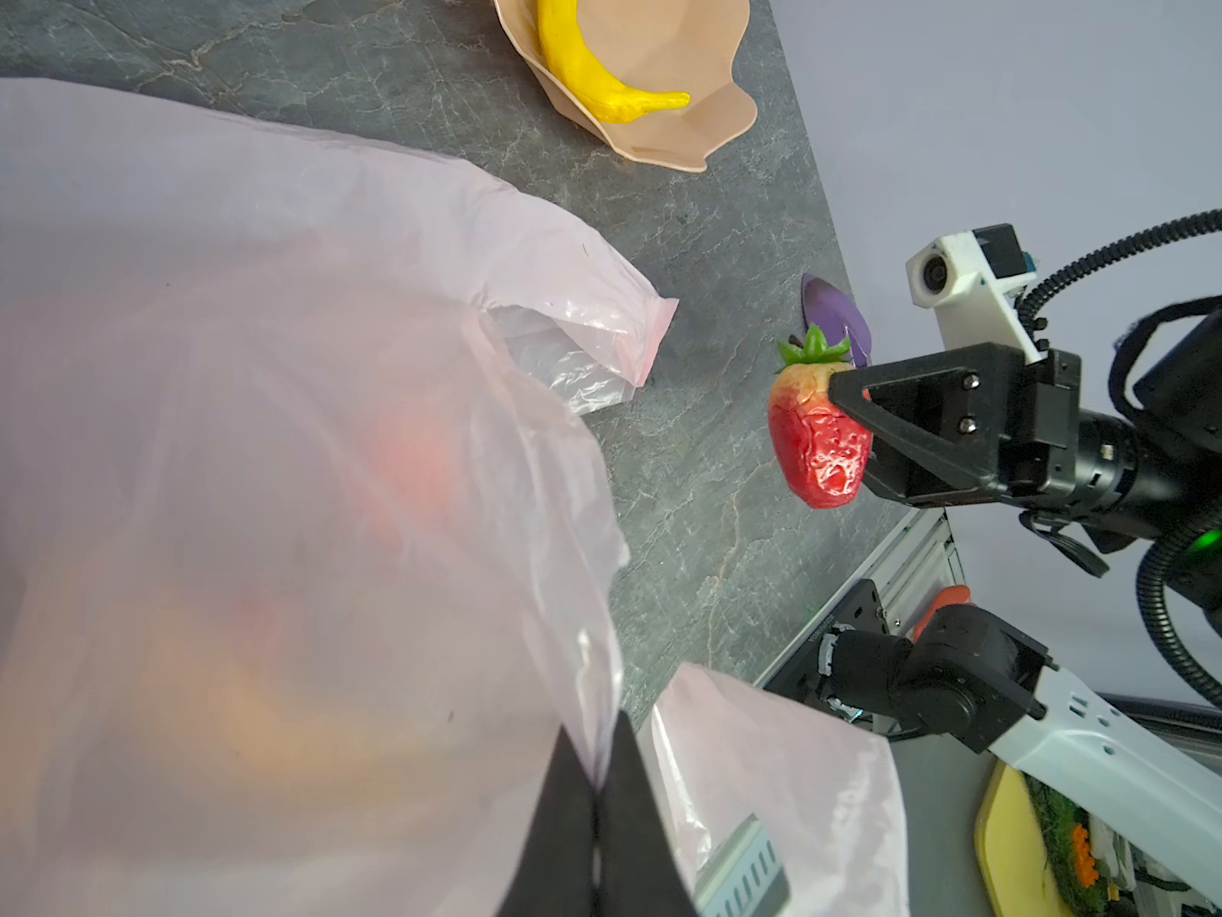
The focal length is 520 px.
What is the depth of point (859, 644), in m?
0.429
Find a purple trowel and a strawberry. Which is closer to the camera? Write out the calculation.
Purple trowel: at (816, 297), depth ≈ 53.4 cm
Strawberry: at (822, 444), depth ≈ 25.1 cm
Compare the depths: 25.1 < 53.4
Closer to the camera: strawberry
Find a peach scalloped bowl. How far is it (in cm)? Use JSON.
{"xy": [664, 43], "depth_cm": 40.3}
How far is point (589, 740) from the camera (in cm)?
8.3
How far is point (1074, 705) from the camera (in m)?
0.330
